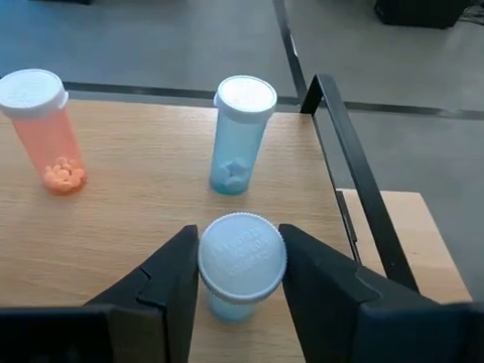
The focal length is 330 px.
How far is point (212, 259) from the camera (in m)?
0.10
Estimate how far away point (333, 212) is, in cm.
18.5
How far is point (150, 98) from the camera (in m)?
1.80
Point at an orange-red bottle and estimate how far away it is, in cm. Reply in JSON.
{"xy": [45, 132], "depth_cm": 14.1}
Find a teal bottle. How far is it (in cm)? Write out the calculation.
Location: (238, 271)
Opposite edges: (229, 213), (256, 304)
Span in the image = √((256 − 229)² + (304 − 213)²) = 95 px
True span ≈ 2.8 cm
Distance = focal length × true span ÷ span in the image = 330 × 2.8 ÷ 95 = 9.7 cm
